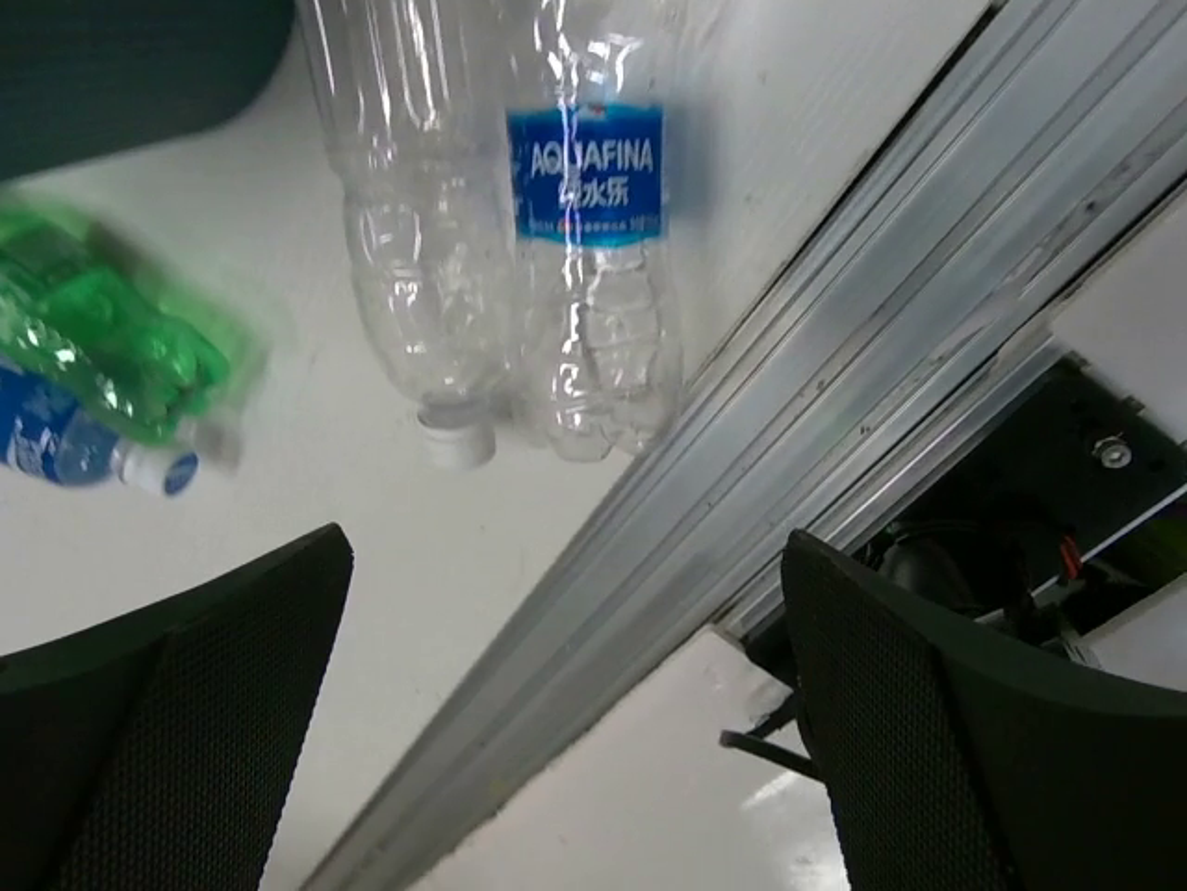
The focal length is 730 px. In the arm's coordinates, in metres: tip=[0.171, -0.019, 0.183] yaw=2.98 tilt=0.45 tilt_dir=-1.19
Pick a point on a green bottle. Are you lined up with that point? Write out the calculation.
Green bottle: at (80, 325)
Where the gripper would land: (683, 298)
Gap right in the image ≈ -0.262 m
Gap up in the image ≈ -0.019 m
Image right, in the arm's axes = (cos(yaw), sin(yaw)) = (cos(2.98), sin(2.98)) = (-0.987, 0.161)
Image up, in the arm's axes = (-sin(yaw), cos(yaw)) = (-0.161, -0.987)
Move = gap right × image right + gap up × image up = -0.262 × (-0.987, 0.161) + (-0.019) × (-0.161, -0.987) = (0.262, -0.023) m
New position = tip + move = (0.171, -0.019) + (0.262, -0.023) = (0.433, -0.042) m
Length of the move = √(0.262² + (-0.023)²) = 0.263 m
Lined up (within 0.02 m)? 0.263 ≥ 0.02, so no
